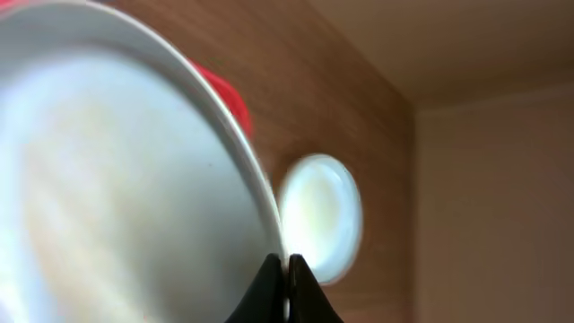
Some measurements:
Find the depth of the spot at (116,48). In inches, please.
It's about 4.5 in away.
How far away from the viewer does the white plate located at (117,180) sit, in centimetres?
It's roughly 12.9 cm from the lens.
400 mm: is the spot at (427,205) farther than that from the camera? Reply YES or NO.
YES
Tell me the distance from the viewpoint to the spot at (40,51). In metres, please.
About 0.115 m from the camera.
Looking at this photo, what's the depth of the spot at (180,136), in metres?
About 0.123 m from the camera.
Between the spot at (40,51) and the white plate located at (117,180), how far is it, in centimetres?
~5.9 cm
